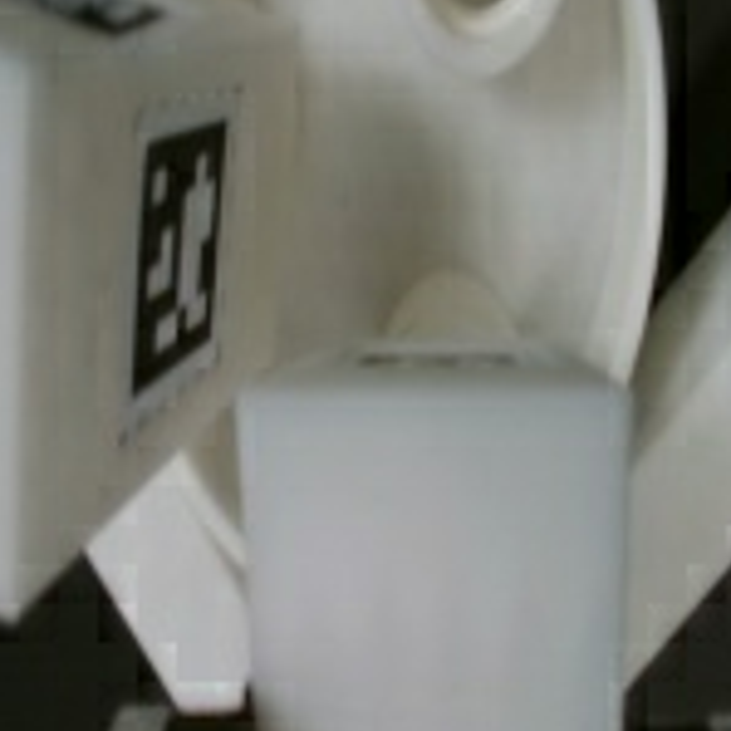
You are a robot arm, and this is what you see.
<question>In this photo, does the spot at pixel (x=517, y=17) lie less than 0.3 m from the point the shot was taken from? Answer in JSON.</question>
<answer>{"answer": true}</answer>
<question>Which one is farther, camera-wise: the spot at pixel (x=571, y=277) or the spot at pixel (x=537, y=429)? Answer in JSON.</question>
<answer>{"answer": "spot at pixel (x=571, y=277)"}</answer>
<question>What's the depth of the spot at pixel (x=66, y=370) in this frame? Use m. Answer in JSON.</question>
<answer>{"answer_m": 0.092}</answer>
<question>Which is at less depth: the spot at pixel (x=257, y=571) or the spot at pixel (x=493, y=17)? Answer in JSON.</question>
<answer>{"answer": "spot at pixel (x=257, y=571)"}</answer>
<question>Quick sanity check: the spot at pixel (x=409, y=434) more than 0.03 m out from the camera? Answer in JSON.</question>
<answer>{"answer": true}</answer>
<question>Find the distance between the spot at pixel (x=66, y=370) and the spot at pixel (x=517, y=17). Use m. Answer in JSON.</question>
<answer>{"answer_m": 0.082}</answer>
